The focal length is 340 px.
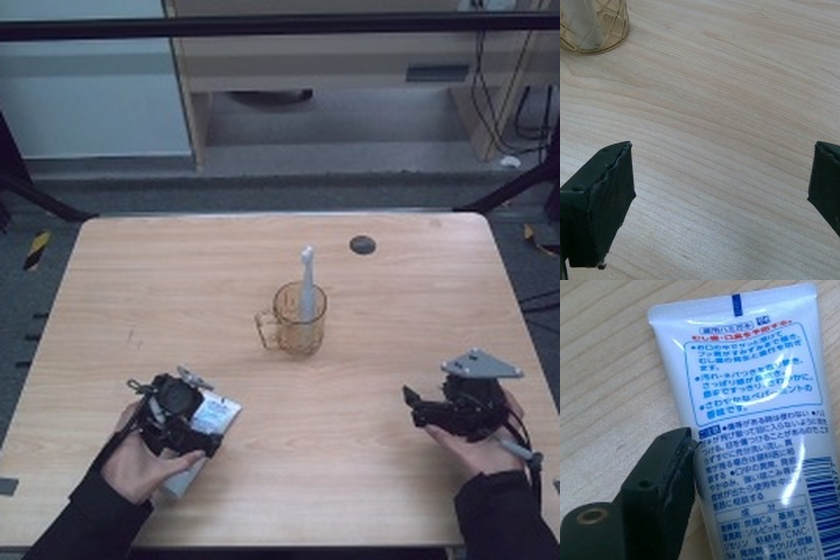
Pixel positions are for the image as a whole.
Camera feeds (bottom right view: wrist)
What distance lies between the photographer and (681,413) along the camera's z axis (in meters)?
0.11

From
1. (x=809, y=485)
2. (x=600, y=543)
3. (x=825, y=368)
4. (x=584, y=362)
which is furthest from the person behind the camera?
(x=584, y=362)

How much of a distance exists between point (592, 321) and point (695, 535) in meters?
0.09

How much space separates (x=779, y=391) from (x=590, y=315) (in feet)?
0.26

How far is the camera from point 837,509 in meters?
0.09

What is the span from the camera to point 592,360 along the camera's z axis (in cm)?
13.5

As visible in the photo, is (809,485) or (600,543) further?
(809,485)

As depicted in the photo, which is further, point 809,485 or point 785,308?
point 785,308

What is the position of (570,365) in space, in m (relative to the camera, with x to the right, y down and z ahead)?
(-0.048, -0.021, 0.136)

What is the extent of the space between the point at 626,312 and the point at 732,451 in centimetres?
7.3

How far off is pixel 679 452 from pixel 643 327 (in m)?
0.07

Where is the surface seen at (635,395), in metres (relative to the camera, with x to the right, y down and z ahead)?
(-0.023, -0.009, 0.132)

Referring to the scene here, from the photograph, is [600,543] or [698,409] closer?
[600,543]

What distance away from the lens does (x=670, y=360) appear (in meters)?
0.12

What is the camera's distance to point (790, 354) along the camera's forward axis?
112mm

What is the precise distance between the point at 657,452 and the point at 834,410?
7.4 cm

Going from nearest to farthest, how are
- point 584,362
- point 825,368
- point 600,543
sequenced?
point 600,543, point 825,368, point 584,362

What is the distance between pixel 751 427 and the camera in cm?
10.3

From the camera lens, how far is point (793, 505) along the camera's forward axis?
0.09 meters

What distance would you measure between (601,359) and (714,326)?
0.147ft

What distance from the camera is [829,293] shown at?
0.427 ft

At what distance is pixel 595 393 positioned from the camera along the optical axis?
0.437 ft

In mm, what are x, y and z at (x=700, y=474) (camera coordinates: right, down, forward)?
(0, 16, 99)
